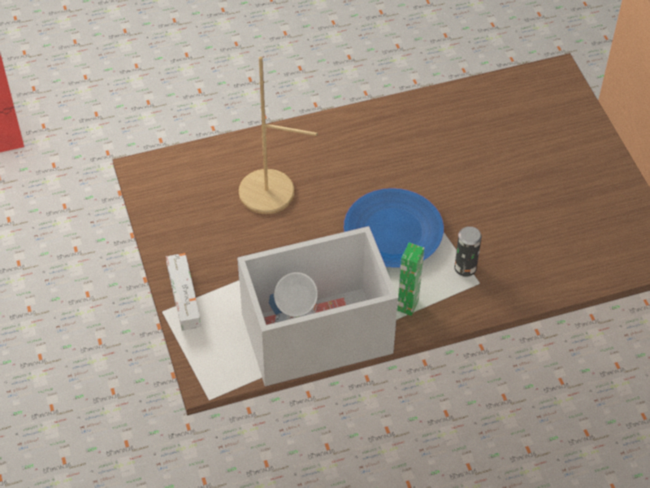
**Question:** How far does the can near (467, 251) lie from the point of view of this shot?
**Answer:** Roughly 3.17 metres.

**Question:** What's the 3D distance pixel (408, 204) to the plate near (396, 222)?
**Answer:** About 0.06 metres apart.

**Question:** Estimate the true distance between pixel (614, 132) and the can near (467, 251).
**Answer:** 0.62 metres or so.

